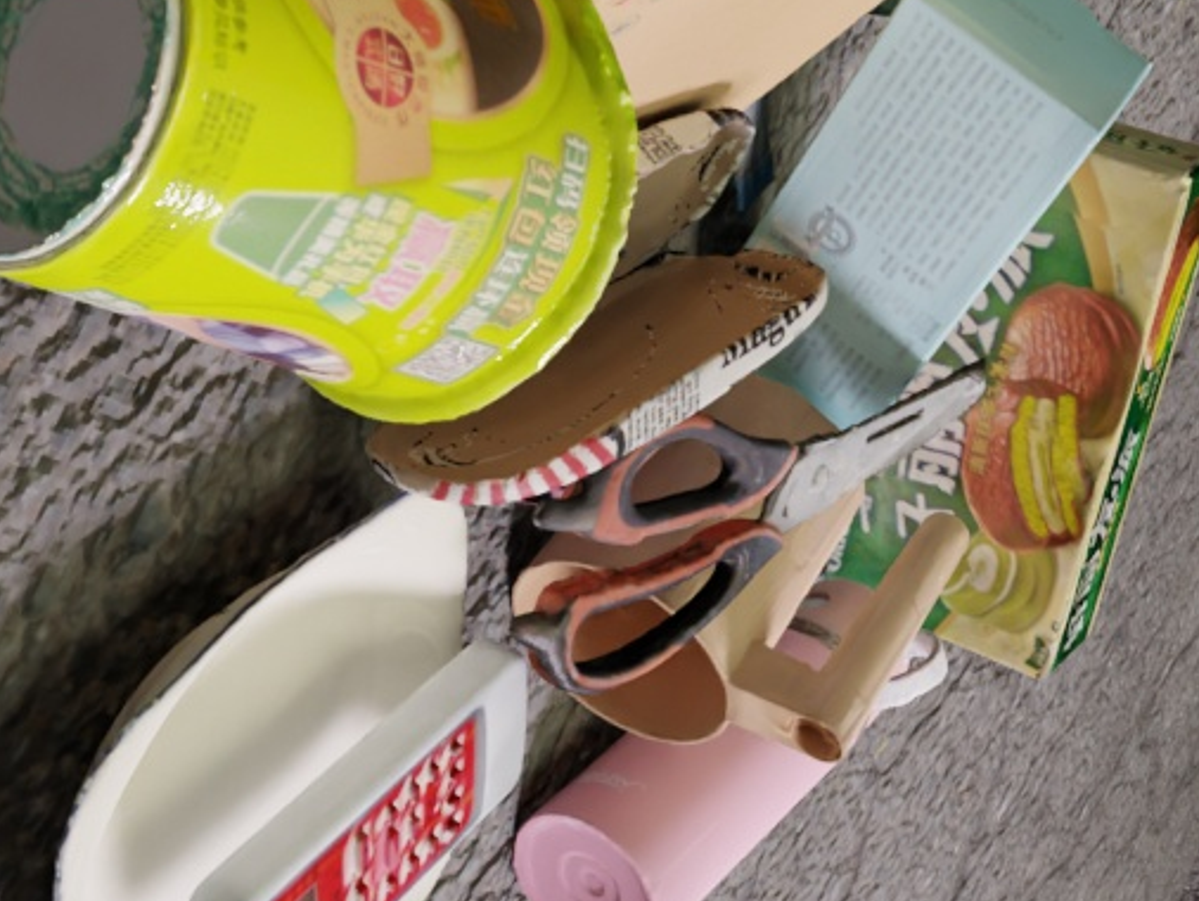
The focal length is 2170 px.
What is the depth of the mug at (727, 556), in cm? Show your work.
Edges: (526, 567), (960, 564)
Real size ~ 14.6 cm
Size in pixels = sqrt((960 - 526)**2 + (567 - 564)**2) = 434 px
Distance from the camera = focal length * real size / size in pixels = 2170 * 14.6 / 434 = 73.0 cm
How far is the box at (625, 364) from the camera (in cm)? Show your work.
Edges: (419, 492), (800, 259)
Real size ~ 12.5 cm
Size in pixels = sqrt((800 - 419)**2 + (492 - 259)**2) = 447 px
Distance from the camera = focal length * real size / size in pixels = 2170 * 12.5 / 447 = 60.7 cm
